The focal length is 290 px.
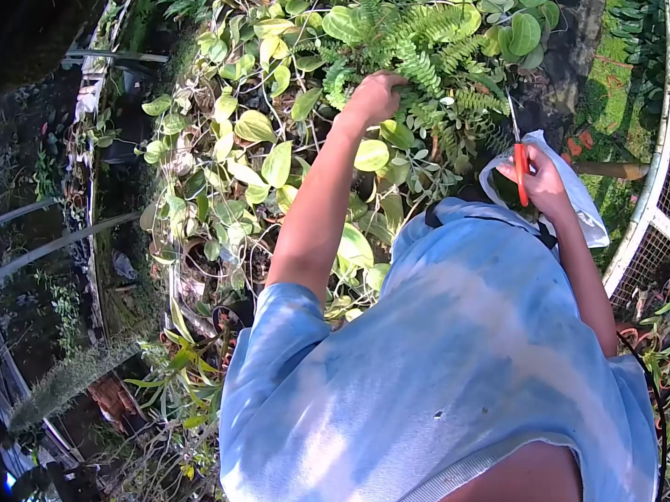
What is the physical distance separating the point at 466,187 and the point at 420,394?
1212mm

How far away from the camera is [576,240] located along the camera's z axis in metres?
0.31

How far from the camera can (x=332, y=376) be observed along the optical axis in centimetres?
22.6

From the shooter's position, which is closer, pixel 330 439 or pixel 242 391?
pixel 330 439

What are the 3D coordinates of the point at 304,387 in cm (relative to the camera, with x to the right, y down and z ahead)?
(-2.9, 11.2, 21.9)

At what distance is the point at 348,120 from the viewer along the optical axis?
394 millimetres

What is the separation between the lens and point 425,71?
436 mm

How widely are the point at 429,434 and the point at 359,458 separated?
0.05 m

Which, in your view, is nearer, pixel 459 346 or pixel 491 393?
pixel 491 393

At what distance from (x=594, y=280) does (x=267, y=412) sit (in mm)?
449

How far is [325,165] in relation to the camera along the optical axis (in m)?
0.38

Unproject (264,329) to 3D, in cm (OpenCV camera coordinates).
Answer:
(-7.5, 8.0, 28.6)

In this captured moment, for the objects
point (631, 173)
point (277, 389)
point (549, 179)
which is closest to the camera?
point (277, 389)

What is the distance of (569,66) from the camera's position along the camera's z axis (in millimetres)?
773

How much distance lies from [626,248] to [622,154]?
2.676 ft

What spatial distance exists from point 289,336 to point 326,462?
0.435 ft

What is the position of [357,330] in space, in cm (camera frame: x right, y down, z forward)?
(2.0, 7.7, 27.0)

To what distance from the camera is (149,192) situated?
83.99 inches

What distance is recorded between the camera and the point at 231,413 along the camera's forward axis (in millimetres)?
212

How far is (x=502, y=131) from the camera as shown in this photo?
3.247ft

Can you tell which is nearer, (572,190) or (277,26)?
(277,26)

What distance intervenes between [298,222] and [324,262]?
0.200 ft

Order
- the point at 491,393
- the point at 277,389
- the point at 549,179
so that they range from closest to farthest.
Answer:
the point at 491,393 → the point at 277,389 → the point at 549,179
